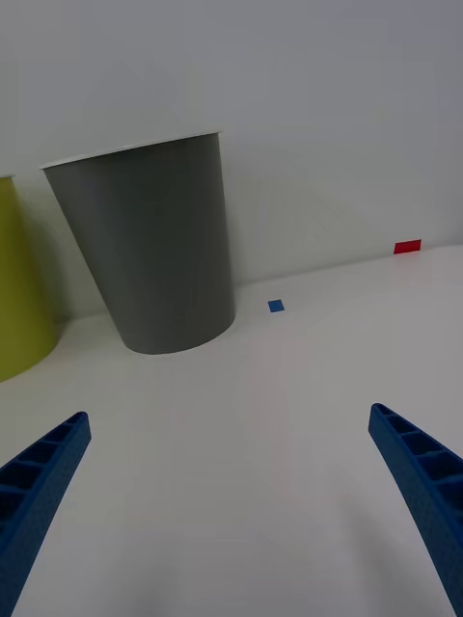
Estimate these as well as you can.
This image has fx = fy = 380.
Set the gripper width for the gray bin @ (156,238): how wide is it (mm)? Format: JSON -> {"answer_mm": 162}
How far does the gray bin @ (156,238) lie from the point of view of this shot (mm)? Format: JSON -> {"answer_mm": 387}
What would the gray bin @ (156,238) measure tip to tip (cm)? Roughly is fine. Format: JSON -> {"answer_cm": 23}
